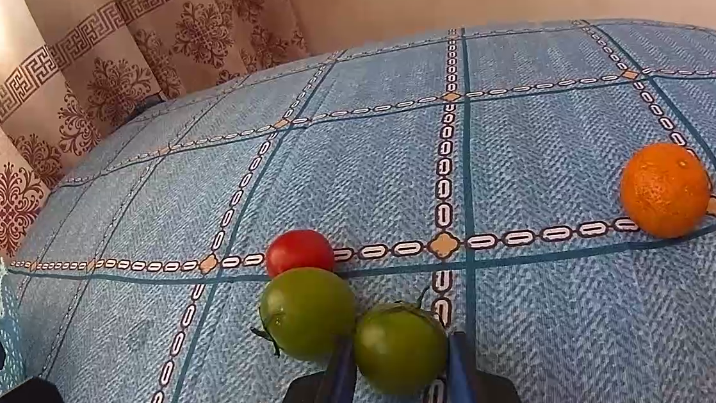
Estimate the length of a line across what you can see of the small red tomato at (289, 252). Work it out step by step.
Physical size ≈ 2.9 cm
Edges: (265, 255), (332, 248)
Size in the image = √((332 − 265)² + (255 − 248)²) = 67 px
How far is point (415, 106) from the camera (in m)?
0.249
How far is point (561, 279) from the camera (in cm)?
14.0
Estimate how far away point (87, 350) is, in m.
0.171
